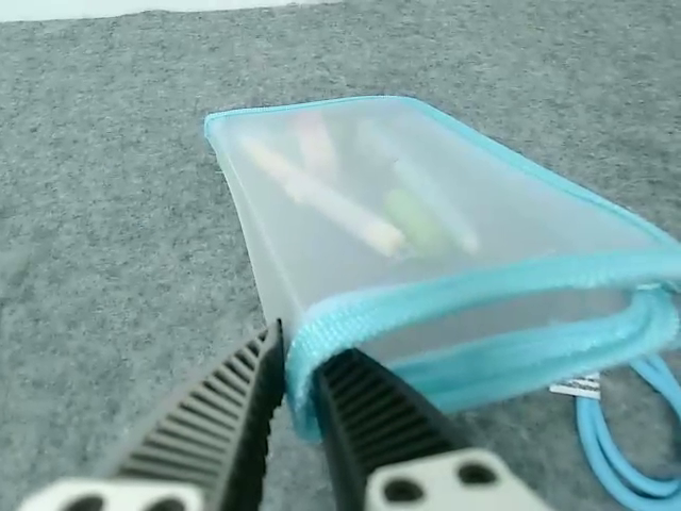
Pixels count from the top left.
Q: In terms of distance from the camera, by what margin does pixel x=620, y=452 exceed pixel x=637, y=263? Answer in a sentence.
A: Pixel x=620, y=452 is more remote from the camera than pixel x=637, y=263 by 4.9 cm.
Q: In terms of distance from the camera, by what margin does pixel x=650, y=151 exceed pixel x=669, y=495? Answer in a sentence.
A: Pixel x=650, y=151 is more remote from the camera than pixel x=669, y=495 by 7.9 cm.
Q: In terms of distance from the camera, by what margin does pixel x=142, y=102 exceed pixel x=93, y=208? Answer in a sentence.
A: Pixel x=142, y=102 is more remote from the camera than pixel x=93, y=208 by 3.8 cm.
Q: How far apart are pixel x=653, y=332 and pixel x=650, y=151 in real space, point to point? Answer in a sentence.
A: The distance separating pixel x=653, y=332 and pixel x=650, y=151 is roughly 14.6 cm.
